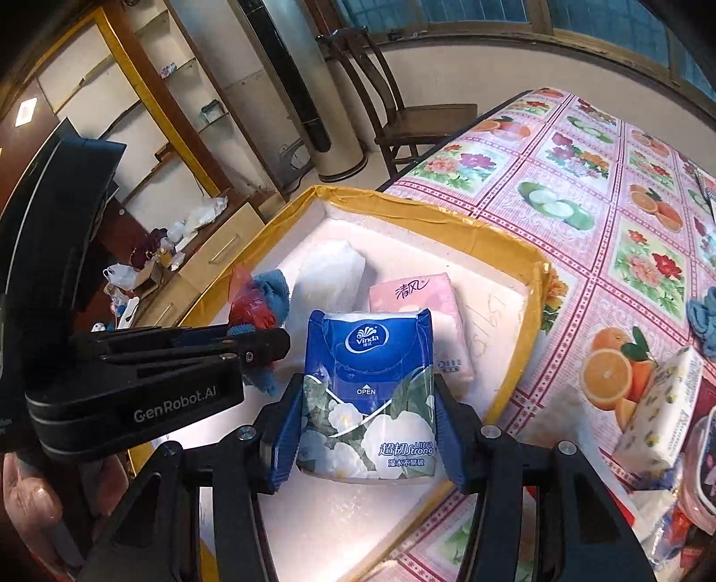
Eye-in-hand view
The real width of the blue tissue pack is roughly 49 millimeters.
The 3D distance between the blue tissue pack at <369, 399> and the blue cloth at <272, 281> comes to 111 millimeters.
